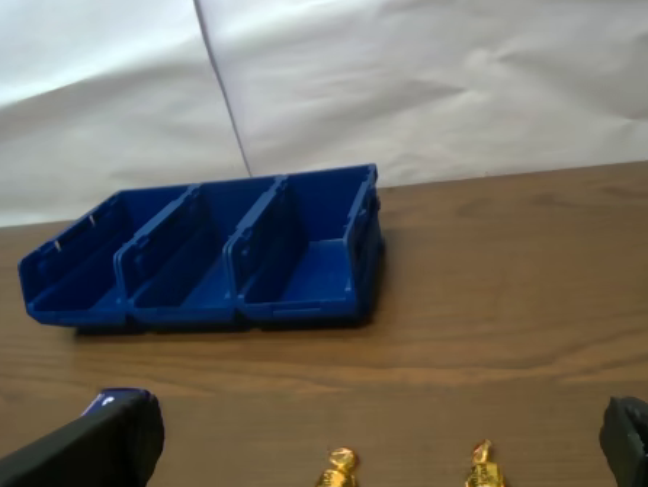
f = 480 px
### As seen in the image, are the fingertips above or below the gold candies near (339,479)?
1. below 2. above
2.

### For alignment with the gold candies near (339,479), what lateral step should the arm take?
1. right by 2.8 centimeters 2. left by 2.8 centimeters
2.

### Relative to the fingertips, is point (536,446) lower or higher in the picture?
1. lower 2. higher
1.

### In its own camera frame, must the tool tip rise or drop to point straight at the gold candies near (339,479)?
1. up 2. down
2.

